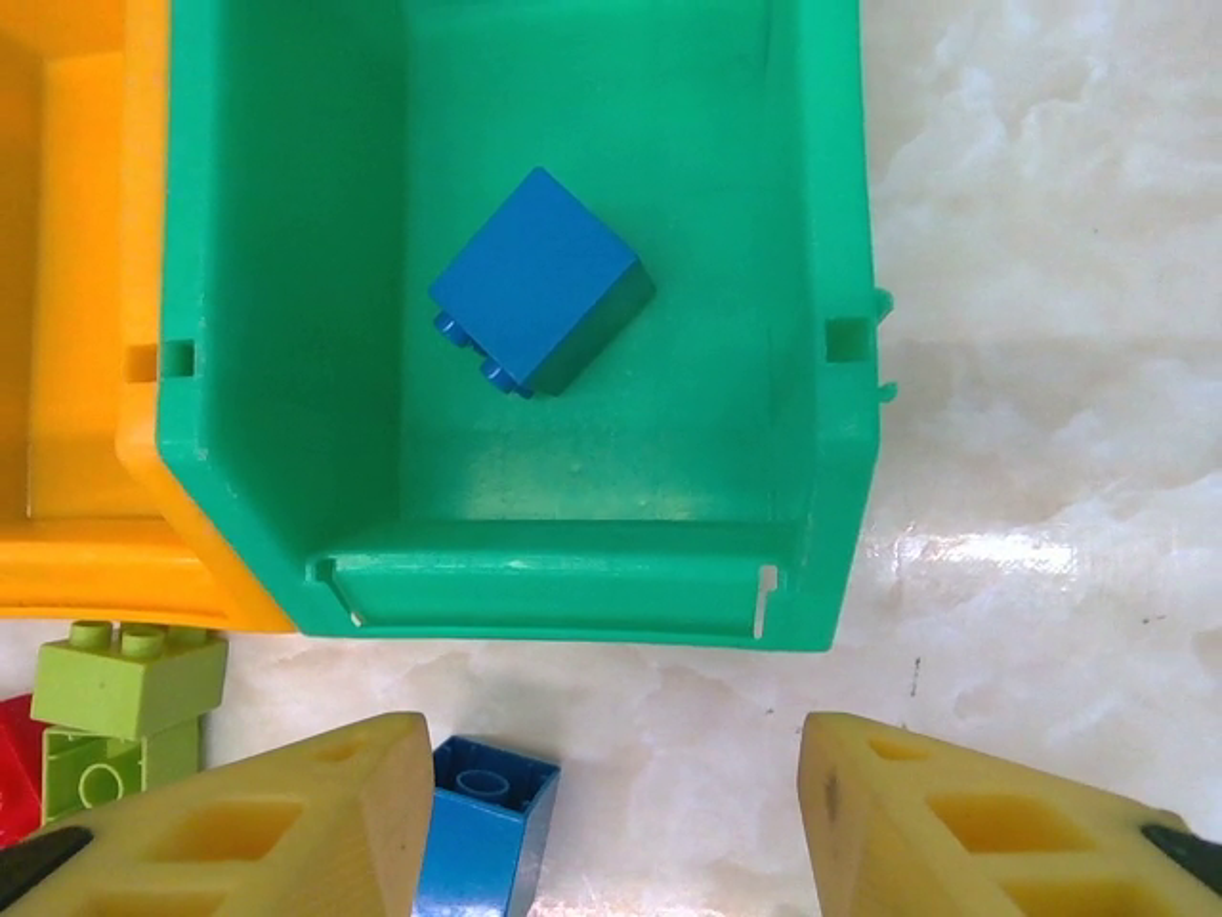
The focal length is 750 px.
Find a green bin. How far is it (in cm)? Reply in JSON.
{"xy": [573, 591], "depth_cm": 15.7}
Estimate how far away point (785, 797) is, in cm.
18.7
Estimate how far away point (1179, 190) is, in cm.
17.7
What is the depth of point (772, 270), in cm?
17.1
